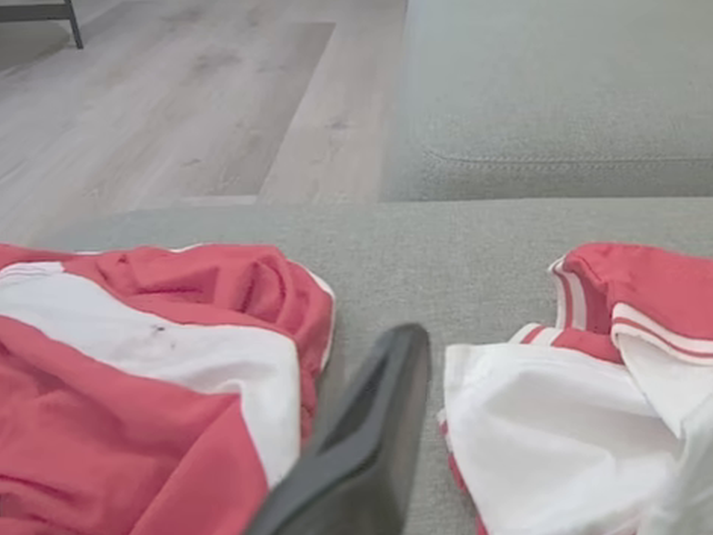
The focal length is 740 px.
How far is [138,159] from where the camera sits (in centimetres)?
156.9

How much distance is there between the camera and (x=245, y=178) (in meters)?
1.467

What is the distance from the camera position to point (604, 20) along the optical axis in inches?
34.81

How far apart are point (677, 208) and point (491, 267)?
148mm

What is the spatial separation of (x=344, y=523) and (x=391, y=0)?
2826 millimetres

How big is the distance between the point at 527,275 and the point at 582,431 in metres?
0.150

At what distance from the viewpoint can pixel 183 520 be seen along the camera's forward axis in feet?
0.829

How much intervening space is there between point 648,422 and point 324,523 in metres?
0.191

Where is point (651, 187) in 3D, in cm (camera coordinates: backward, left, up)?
(-61.5, -25.6, 7.2)

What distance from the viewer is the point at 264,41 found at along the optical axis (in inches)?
89.82

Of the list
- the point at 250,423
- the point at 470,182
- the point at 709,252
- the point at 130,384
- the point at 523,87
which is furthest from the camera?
the point at 523,87

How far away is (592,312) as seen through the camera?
312 millimetres

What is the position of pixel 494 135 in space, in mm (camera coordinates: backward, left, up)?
(-655, -121, 118)

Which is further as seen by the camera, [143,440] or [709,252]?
[709,252]

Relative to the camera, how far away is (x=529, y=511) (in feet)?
0.771

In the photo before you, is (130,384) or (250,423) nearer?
(250,423)

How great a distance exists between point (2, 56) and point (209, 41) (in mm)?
505

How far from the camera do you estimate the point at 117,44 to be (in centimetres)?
228.4

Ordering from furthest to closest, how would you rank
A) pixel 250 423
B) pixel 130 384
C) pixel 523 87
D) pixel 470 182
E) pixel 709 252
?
pixel 523 87 > pixel 470 182 > pixel 709 252 > pixel 130 384 > pixel 250 423

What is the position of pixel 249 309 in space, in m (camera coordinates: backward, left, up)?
(-0.354, 0.045, -0.019)

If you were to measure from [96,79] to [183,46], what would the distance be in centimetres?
33.4

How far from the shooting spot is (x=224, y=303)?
1.125 feet

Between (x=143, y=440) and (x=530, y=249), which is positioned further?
(x=530, y=249)
